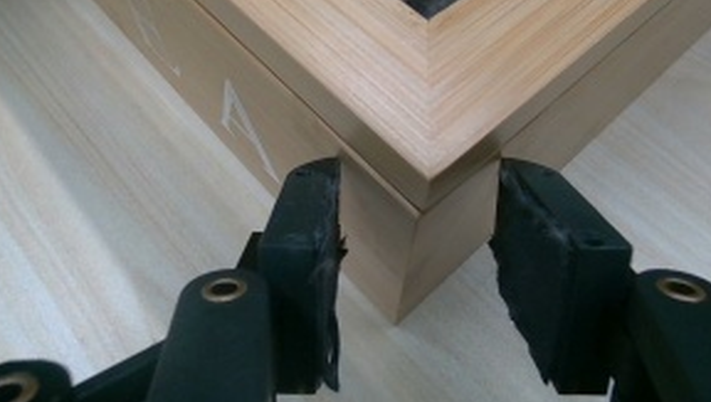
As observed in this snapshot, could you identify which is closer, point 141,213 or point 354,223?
point 354,223

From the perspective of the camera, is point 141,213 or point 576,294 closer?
point 576,294

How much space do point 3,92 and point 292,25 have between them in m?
0.167

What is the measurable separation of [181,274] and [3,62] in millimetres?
118

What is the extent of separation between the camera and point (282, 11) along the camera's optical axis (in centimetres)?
8.4

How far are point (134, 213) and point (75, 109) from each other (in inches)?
2.02

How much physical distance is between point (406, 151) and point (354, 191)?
0.082 ft

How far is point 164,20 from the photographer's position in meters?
0.144

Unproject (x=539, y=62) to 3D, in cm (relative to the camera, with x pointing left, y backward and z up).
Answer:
(-2.8, -8.0, 2.1)

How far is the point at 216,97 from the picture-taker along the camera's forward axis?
15.6 centimetres

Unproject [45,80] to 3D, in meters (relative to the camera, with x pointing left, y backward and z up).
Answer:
(0.116, -0.201, 0.046)

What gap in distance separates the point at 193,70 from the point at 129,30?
6.1 centimetres

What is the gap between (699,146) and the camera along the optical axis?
0.186 metres

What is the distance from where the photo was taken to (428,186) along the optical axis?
0.244 feet

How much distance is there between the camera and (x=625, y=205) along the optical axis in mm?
175

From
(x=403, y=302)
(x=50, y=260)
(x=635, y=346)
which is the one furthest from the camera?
(x=50, y=260)

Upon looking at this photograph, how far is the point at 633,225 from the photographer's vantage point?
172mm

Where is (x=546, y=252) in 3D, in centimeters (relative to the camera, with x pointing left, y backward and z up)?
(-2.7, -7.5, -0.7)

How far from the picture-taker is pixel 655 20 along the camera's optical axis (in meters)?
0.105

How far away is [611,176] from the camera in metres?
0.180

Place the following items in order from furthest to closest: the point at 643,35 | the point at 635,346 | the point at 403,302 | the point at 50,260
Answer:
the point at 50,260 → the point at 403,302 → the point at 643,35 → the point at 635,346

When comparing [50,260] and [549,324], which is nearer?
[549,324]
